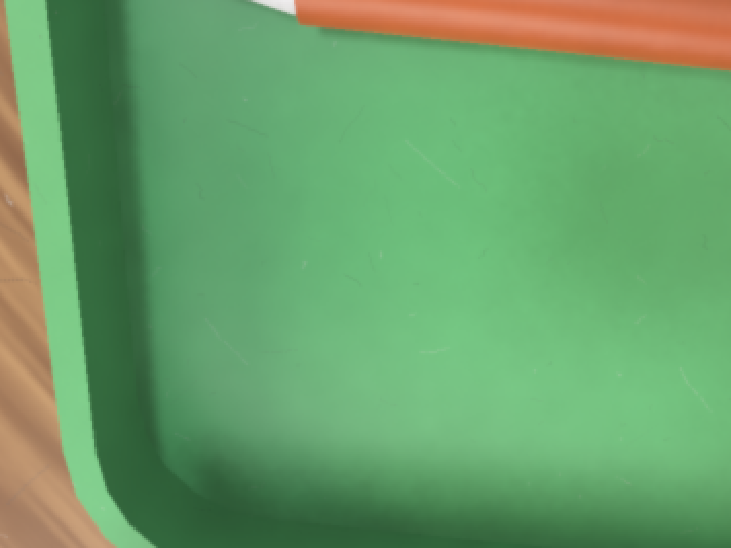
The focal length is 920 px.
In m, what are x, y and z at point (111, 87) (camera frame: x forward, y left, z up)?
(0.142, 0.036, 0.026)

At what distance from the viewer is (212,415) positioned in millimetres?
159

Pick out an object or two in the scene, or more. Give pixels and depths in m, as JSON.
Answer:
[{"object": "tray", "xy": [608, 235], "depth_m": 0.137}]

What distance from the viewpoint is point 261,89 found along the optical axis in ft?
0.454

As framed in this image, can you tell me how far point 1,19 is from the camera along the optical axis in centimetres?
14.4

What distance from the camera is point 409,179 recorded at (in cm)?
13.9

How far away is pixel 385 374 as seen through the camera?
151mm

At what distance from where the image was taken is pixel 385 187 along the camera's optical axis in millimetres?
140

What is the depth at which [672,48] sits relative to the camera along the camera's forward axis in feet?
0.383

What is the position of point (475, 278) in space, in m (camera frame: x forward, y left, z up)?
(0.143, -0.017, -0.001)

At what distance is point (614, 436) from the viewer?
0.149 m
